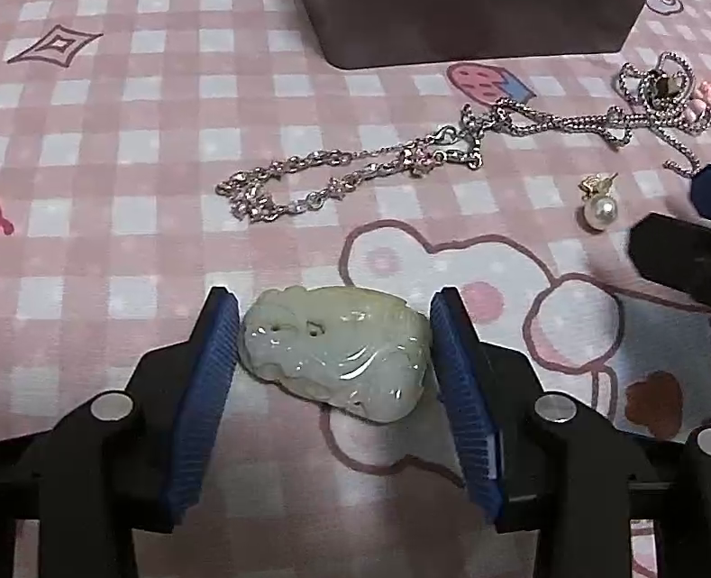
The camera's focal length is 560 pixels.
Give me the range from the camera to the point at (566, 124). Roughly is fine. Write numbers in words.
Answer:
Eighteen centimetres
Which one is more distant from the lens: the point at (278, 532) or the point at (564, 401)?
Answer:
The point at (278, 532)
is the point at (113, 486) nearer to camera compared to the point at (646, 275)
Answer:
Yes
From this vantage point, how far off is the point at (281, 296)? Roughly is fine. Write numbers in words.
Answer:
Thirteen centimetres
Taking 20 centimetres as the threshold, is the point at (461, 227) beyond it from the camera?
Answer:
No
